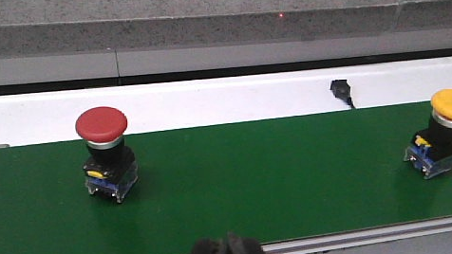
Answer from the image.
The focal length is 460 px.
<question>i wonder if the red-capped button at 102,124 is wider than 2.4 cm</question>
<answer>Yes</answer>
